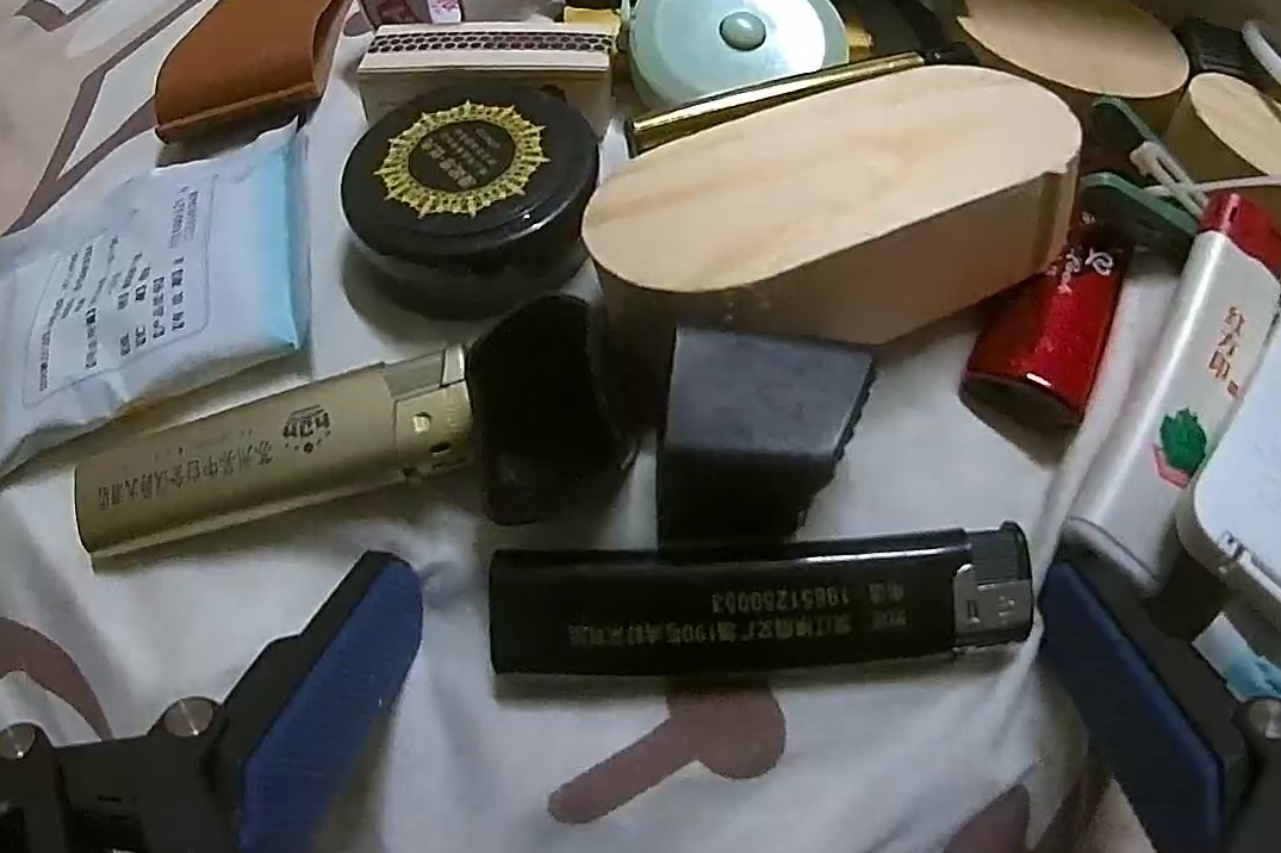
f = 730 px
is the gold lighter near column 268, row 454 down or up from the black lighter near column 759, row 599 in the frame up
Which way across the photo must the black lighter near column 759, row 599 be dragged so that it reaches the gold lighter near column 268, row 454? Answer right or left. left
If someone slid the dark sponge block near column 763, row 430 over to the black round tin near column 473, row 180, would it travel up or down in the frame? up
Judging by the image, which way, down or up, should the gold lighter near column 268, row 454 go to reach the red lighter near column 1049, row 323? up
